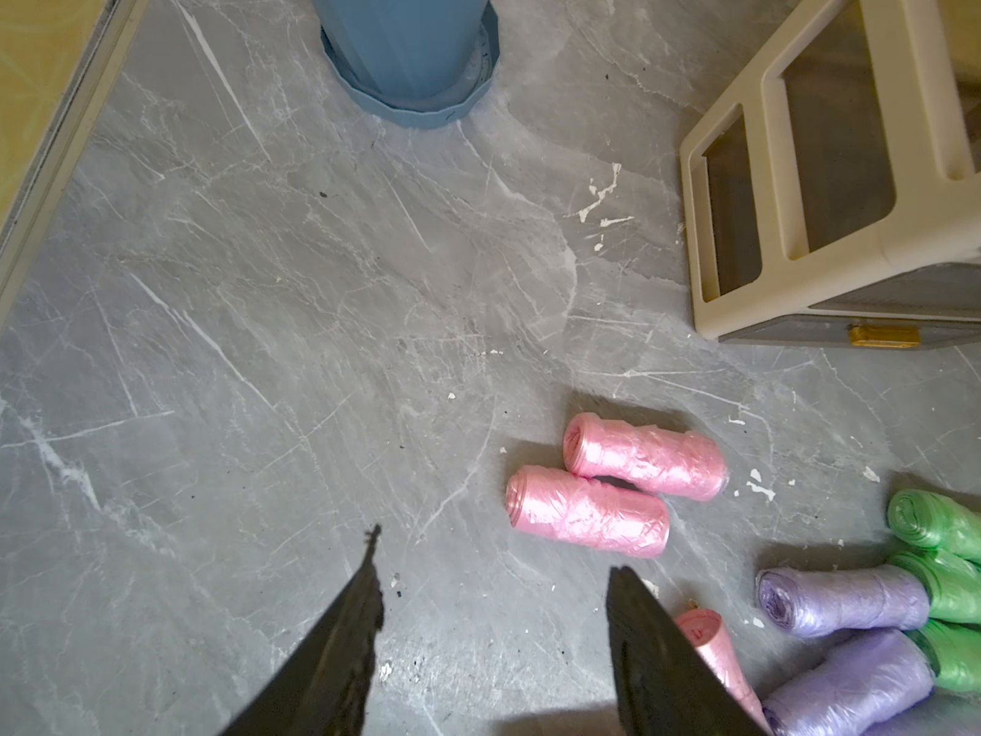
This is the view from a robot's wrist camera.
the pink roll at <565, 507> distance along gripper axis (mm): 122
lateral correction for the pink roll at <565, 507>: right
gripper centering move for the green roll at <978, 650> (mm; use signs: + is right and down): (331, 204)
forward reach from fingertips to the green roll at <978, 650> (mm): 102
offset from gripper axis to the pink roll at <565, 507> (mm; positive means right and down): (46, 101)
